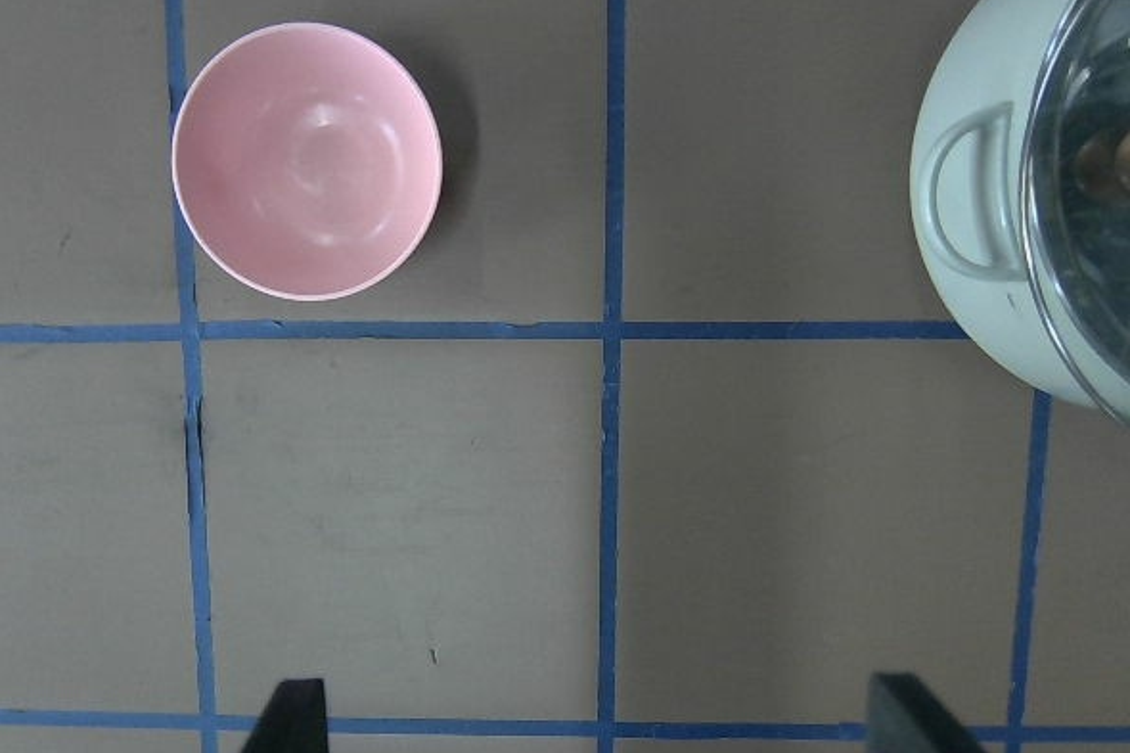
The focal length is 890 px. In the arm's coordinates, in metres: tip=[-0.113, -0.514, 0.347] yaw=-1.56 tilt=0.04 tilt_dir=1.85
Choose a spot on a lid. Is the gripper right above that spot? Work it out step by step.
Lid: pixel (1077, 146)
Going straight down, the gripper lands at: (570, 408)
Error right in the picture ≈ 0.244 m
Error up in the picture ≈ 0.135 m
Picture right, in the arm's axes = (cos(yaw), sin(yaw)) = (cos(-1.56), sin(-1.56)) = (0.011, -1.000)
Picture up, in the arm's axes = (-sin(yaw), cos(yaw)) = (1.000, 0.011)
Move = error right · picture right + error up · picture up = 0.244 · (0.011, -1.000) + 0.135 · (1.000, 0.011) = (0.138, -0.243) m
Goal = tip + move = (-0.113, -0.514) + (0.138, -0.243) = (0.025, -0.757) m
Distance to move = √(0.138² + (-0.243)²) = 0.279 m
Lined up (within 0.02 m)? 0.279 ≥ 0.02, so no
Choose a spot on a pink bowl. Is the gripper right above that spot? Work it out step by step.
Pink bowl: pixel (307, 144)
Going straight down, the gripper lands at: (570, 408)
Error right in the picture ≈ -0.141 m
Error up in the picture ≈ 0.147 m
Picture right, in the arm's axes = (cos(yaw), sin(yaw)) = (cos(-1.56), sin(-1.56)) = (0.011, -1.000)
Picture up, in the arm's axes = (-sin(yaw), cos(yaw)) = (1.000, 0.011)
Move = error right · picture right + error up · picture up = -0.141 · (0.011, -1.000) + 0.147 · (1.000, 0.011) = (0.145, 0.143) m
Goal = tip + move = (-0.113, -0.514) + (0.145, 0.143) = (0.032, -0.371) m
Distance to move = √(0.145² + 0.143²) = 0.204 m
Lined up (within 0.02 m)? 0.204 ≥ 0.02, so no
